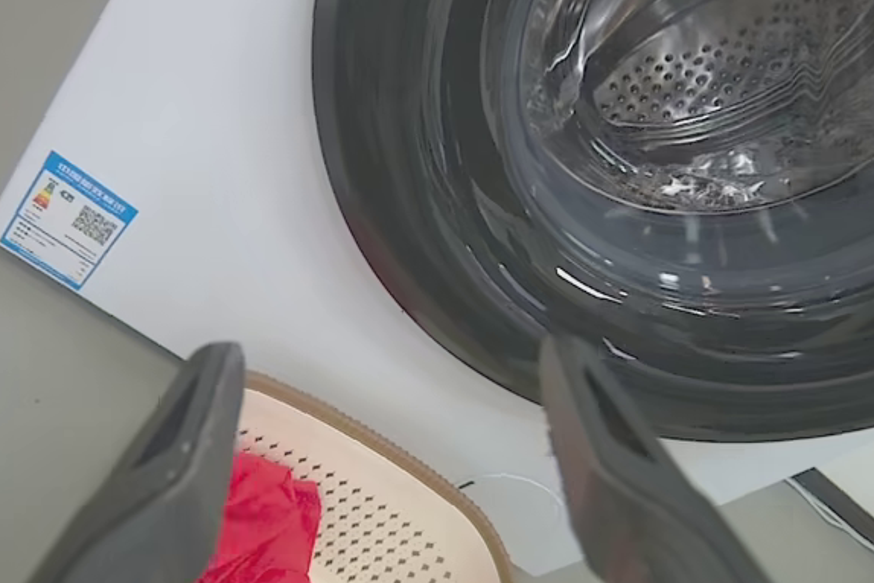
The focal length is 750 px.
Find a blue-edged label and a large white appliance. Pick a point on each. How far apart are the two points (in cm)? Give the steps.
Blue-edged label: at (69, 223), depth ≈ 54.6 cm
Large white appliance: at (169, 207), depth ≈ 52.2 cm
Gap across the image ≈ 8.1 cm
Depth gap = 54.6 - 52.2 = 2.4 cm
Straight-line distance = √(gap across the image² + depth gap²) = √(8.1² + 2.4²) = 8.4 cm
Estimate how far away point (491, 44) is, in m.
0.41
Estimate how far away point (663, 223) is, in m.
0.50
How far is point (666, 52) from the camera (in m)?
0.44
